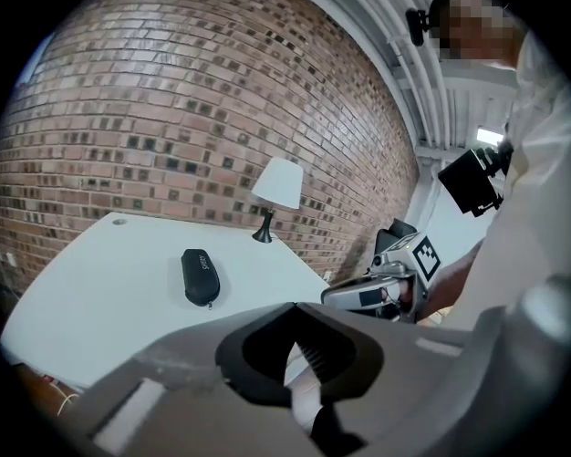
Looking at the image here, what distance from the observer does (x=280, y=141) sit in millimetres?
605

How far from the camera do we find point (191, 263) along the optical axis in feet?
0.833

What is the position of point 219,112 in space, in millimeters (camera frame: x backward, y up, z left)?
(-433, 467, 267)

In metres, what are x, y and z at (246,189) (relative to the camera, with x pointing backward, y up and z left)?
(-0.621, 0.184, 0.181)

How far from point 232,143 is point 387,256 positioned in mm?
644

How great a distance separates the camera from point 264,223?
0.620 m

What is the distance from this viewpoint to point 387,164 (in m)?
1.138

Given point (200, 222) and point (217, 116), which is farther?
point (200, 222)

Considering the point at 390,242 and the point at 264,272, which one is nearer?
the point at 264,272

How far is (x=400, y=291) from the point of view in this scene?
0.127m

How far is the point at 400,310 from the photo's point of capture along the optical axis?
0.417 feet

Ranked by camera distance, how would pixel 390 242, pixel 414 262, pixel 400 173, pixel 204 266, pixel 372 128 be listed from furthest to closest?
pixel 400 173
pixel 390 242
pixel 372 128
pixel 204 266
pixel 414 262

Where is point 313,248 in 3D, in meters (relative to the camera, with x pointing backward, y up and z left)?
(-1.024, -0.153, -0.212)

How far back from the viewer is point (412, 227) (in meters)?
1.034

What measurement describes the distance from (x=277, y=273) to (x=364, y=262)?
1726 mm

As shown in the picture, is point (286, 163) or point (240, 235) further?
point (240, 235)

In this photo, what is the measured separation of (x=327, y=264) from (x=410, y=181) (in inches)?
78.68

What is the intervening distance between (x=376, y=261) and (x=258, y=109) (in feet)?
2.314

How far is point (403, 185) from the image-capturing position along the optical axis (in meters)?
1.546

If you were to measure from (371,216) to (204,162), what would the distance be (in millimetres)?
1506

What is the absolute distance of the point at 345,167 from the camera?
86.9 centimetres

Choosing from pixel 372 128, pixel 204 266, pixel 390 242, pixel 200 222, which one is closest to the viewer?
pixel 204 266

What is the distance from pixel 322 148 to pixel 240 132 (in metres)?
0.466
